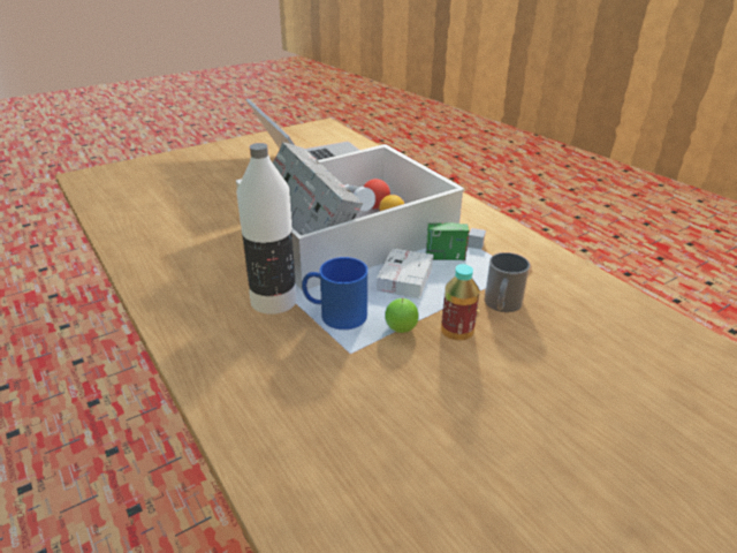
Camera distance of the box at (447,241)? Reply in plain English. It's roughly 1.234 m from the lens.
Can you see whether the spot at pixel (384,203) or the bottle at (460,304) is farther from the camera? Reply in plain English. It would be the spot at pixel (384,203).
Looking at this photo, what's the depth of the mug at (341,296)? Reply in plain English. 1.021 m or so.
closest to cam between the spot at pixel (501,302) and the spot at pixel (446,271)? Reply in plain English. The spot at pixel (501,302) is closer.
